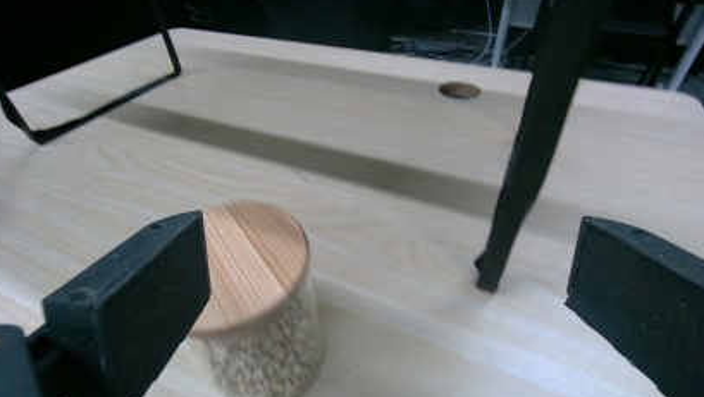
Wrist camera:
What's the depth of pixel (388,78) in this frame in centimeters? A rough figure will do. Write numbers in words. Forty-nine centimetres
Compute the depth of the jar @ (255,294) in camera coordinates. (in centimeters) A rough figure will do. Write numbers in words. Fourteen centimetres
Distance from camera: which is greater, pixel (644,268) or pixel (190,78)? Pixel (190,78)
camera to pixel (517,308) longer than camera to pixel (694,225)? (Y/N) N
